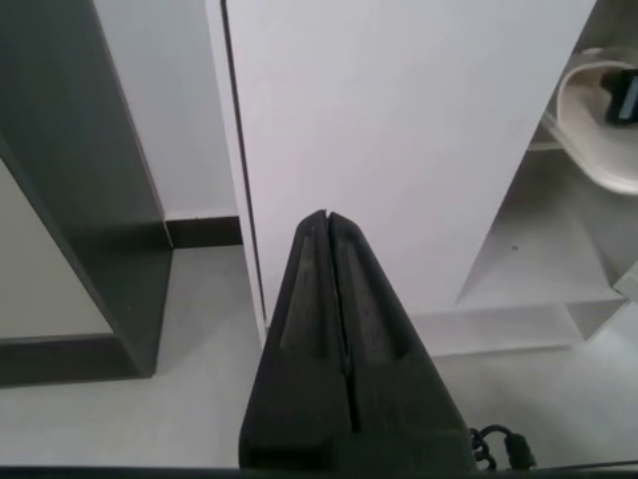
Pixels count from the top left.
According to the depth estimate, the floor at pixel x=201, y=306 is 74.4 cm from the camera.
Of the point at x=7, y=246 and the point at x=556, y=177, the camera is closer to the point at x=7, y=246.
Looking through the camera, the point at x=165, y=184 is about 73.1 cm away.
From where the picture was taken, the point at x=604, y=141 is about 46.1 cm away.
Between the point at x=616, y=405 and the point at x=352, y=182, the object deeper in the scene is the point at x=616, y=405.
